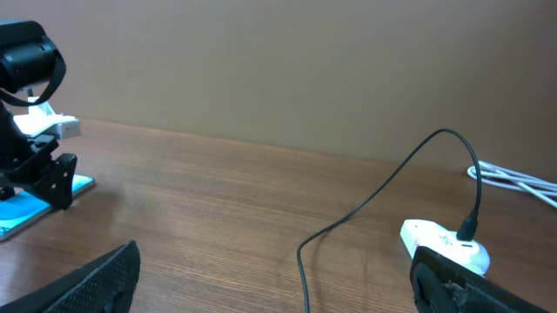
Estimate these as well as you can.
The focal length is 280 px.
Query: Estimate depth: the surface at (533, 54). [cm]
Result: Depth: 48.0 cm.
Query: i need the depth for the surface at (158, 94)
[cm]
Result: It's about 64.4 cm away.
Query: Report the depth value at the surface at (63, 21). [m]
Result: Looks like 0.613 m.
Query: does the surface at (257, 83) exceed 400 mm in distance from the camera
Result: yes
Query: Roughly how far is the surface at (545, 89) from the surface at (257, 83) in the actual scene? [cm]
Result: Just about 52.9 cm.
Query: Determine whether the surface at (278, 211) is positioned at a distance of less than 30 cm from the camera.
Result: no
